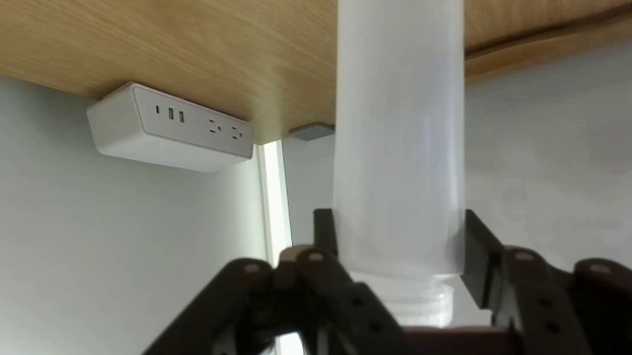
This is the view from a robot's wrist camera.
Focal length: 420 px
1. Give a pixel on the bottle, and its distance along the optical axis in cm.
[400, 125], 14.5 cm
